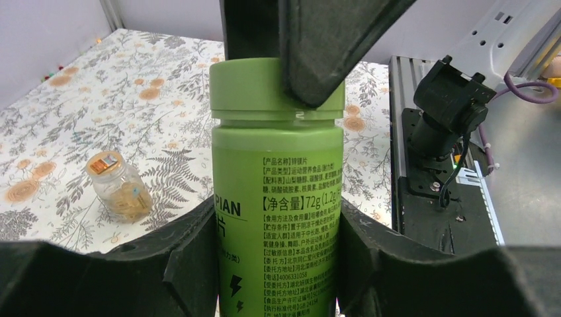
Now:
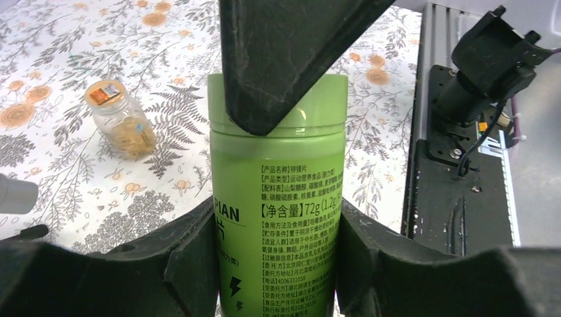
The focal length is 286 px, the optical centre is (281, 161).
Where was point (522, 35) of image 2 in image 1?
[470, 78]
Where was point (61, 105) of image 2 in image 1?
[64, 177]
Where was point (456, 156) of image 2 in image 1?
[436, 188]
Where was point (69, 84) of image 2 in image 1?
[72, 158]
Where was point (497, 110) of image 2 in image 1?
[464, 143]
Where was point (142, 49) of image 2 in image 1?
[139, 121]
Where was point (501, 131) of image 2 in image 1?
[475, 162]
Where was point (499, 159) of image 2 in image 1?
[478, 188]
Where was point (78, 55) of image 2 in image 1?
[81, 132]
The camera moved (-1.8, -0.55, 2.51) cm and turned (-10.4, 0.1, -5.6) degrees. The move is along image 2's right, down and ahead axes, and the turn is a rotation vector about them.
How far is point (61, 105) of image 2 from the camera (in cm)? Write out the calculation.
Same point in image 1: (64, 177)
Lens distortion: small
Without the rotation = (64, 177) rotated by (10.4, -0.1, 5.6) degrees = (62, 103)
Shift in y = 103 − 105 = -2 px, too small to triangulate
Depth ≈ 39.3 cm
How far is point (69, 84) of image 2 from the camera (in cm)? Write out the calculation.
Same point in image 1: (72, 158)
Lens distortion: small
Without the rotation = (72, 158) rotated by (10.4, -0.1, 5.6) degrees = (70, 84)
Shift in x = 70 − 69 = 1 px, too small to triangulate
Depth ≈ 41.3 cm
